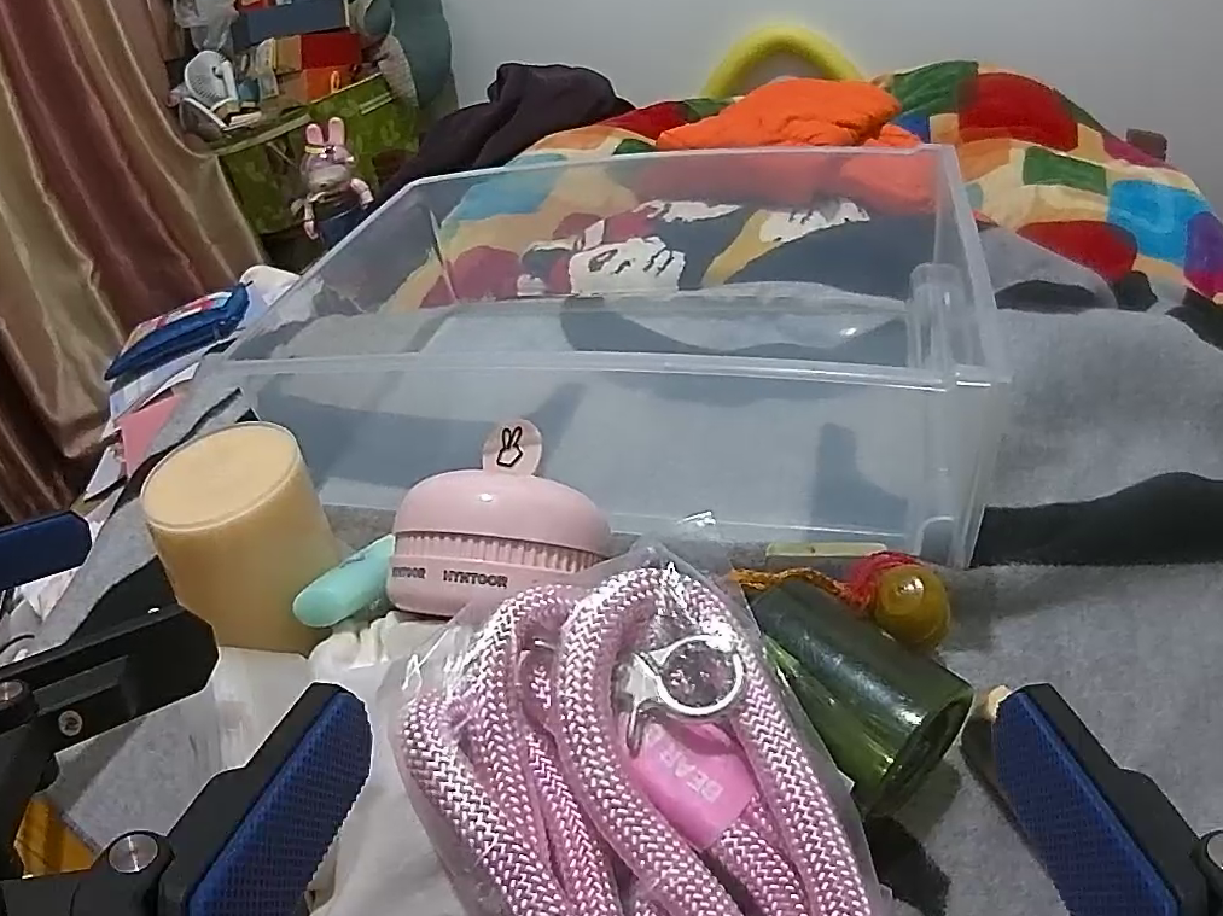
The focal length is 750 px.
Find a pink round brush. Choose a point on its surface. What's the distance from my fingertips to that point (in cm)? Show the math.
Where the fingertips would meet: at (681, 690), depth ~ 12.9 cm
Pink round brush: at (498, 559), depth ~ 17.7 cm
Forward = object depth - fingertip depth = 17.7 - 12.9 = 4.8 cm
Right of the fingertips ~ -4.4 cm
Down from the fingertips ~ -1.8 cm
Straight-line distance = sqrt(forward**2 + right**2 + down**2) = sqrt(4.8**2 + (-4.4)**2 + (-1.8)**2) = 6.8 cm
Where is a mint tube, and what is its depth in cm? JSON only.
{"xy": [341, 595], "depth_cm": 19.0}
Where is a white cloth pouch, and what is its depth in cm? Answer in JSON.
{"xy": [389, 867], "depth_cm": 13.8}
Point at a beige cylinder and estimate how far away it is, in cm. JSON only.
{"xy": [244, 529], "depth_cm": 17.9}
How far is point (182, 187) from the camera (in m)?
1.52
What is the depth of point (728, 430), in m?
0.20
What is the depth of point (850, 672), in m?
0.15
